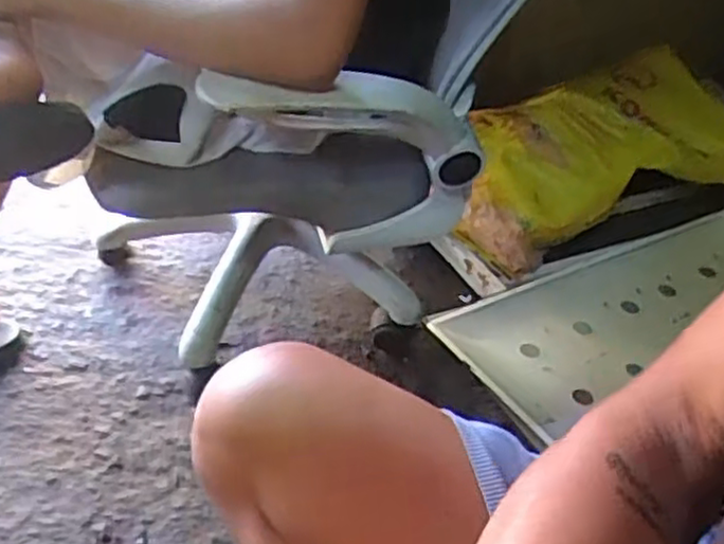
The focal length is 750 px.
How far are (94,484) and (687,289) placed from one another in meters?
0.889

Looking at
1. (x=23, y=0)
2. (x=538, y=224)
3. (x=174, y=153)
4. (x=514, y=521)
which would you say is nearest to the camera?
(x=514, y=521)

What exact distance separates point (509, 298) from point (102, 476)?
591 mm

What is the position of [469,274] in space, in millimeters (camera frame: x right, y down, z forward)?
(170, 4, 1173)

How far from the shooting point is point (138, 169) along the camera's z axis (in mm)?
818

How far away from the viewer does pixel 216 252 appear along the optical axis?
1251 mm

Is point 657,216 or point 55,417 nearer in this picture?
point 55,417

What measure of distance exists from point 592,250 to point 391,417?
32.67 inches

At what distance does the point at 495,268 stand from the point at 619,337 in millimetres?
221

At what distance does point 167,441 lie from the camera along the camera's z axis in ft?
3.145

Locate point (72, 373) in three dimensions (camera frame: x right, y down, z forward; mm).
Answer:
(-398, 140, 1042)

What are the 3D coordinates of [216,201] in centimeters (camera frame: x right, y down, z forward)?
(-16.3, -7.9, 84.8)

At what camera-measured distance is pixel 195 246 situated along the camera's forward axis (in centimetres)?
124.0

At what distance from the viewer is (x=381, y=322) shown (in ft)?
3.523

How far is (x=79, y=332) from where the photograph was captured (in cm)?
110.4

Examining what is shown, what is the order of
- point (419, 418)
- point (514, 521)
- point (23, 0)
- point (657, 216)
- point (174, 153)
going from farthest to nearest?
1. point (657, 216)
2. point (174, 153)
3. point (23, 0)
4. point (419, 418)
5. point (514, 521)

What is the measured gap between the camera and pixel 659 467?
0.360m

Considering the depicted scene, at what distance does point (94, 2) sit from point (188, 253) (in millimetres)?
600

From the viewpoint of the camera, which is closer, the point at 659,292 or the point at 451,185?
the point at 451,185

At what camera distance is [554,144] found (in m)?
1.165

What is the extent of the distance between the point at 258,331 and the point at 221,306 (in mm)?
138

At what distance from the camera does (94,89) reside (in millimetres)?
801

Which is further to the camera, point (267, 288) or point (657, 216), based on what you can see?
point (657, 216)
